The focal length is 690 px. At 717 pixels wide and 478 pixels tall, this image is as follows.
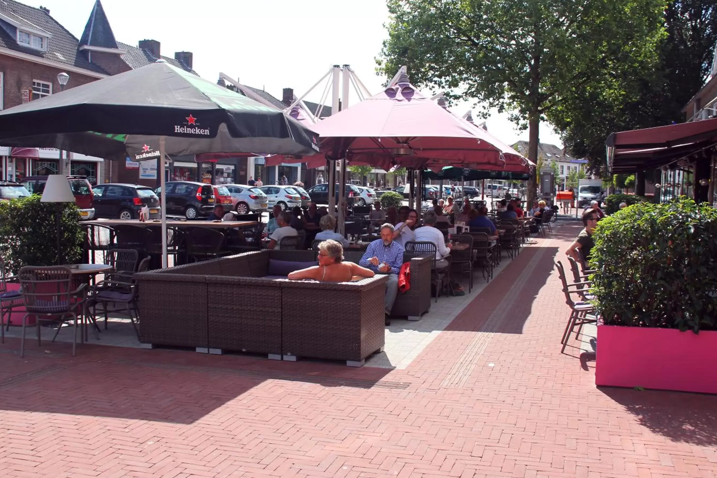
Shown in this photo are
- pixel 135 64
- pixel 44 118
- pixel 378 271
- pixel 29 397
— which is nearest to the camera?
pixel 29 397

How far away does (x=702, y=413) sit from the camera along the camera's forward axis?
5.32 metres

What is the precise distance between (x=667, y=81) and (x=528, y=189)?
837 cm

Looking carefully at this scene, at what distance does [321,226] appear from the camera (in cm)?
982

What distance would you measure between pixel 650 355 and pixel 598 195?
1872 inches

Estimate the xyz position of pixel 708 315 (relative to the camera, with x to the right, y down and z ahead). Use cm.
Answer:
(299, 65, 591)

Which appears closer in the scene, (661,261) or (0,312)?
(661,261)

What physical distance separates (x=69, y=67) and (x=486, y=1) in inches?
853

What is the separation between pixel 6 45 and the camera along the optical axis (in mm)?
31750

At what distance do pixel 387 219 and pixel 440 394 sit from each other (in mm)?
7676

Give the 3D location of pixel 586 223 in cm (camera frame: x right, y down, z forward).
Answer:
(305, -21, 926)

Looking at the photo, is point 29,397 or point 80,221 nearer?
point 29,397

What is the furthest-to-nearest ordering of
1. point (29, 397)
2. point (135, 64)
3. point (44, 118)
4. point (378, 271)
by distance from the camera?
point (135, 64) > point (378, 271) > point (44, 118) > point (29, 397)

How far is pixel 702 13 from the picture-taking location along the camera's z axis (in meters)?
34.2

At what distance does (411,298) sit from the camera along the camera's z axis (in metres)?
8.67

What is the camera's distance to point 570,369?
658 centimetres

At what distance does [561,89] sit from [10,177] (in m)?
24.9

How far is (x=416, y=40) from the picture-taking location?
29486mm

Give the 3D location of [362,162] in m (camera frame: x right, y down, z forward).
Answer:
(0.09, -1.76, 15.98)

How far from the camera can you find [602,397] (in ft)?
18.7

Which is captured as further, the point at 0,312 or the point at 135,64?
the point at 135,64

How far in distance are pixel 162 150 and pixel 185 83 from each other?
1.23 metres

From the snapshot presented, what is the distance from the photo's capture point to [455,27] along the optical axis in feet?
98.6
